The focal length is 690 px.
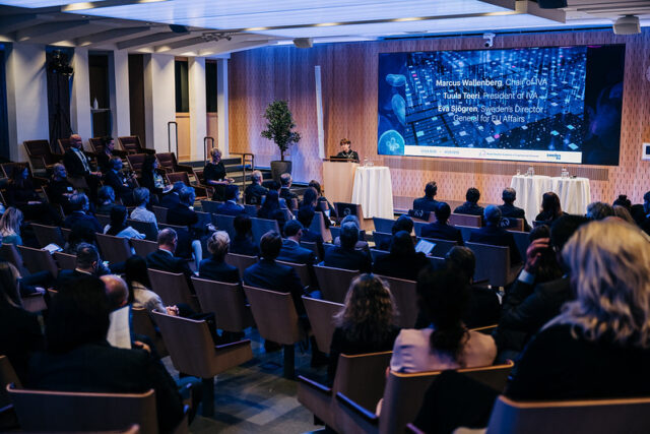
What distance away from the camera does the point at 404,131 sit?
47.7ft

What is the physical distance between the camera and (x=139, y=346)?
10.7 feet

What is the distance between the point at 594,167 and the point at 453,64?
337 cm

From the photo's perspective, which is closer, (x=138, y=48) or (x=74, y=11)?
(x=74, y=11)

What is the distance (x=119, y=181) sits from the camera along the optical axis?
35.6 ft

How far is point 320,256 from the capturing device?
273 inches

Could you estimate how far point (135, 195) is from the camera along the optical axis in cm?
795

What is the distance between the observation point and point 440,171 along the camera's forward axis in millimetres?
14406

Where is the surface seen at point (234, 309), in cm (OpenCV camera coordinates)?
(-66, 67, 501)

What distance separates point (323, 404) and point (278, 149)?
1384cm

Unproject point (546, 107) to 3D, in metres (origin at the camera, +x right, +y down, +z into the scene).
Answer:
(4.15, -2.05, 12.84)

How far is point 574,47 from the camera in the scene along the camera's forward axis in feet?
40.7

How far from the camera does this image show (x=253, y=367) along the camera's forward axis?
5.19m

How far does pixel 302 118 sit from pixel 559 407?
1484 cm

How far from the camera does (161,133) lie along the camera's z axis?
16.2 metres

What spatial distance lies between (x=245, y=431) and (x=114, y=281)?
1.34 metres

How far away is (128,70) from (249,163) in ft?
11.9

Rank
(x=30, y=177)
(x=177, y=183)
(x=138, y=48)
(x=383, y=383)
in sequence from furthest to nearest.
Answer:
(x=138, y=48)
(x=30, y=177)
(x=177, y=183)
(x=383, y=383)

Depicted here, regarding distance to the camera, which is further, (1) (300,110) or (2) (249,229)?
(1) (300,110)

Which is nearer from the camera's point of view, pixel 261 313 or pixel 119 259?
pixel 261 313

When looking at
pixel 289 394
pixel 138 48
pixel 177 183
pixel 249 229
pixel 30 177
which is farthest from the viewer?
pixel 138 48

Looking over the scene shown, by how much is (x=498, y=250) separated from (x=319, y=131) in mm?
9583

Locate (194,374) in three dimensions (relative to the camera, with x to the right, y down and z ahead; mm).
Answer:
(-788, 951, 4152)
